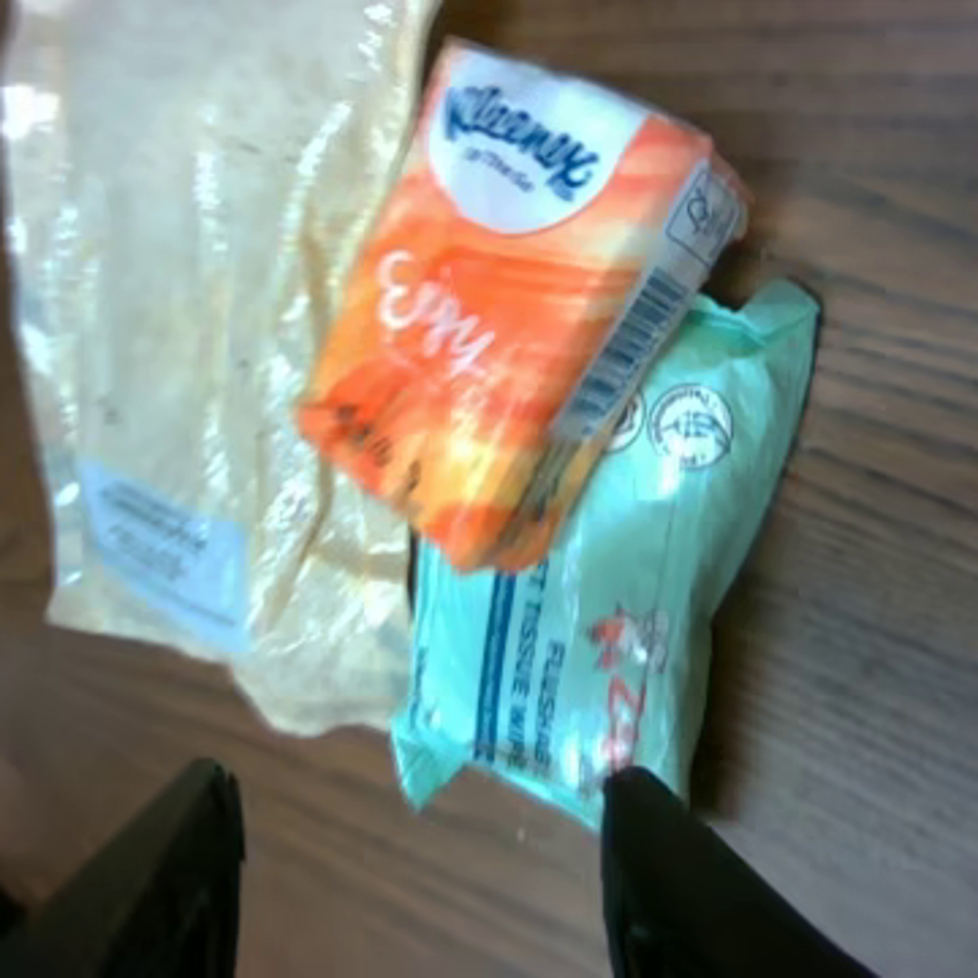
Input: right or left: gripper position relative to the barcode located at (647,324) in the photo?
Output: left
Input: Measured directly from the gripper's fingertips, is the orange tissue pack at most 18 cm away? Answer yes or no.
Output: yes
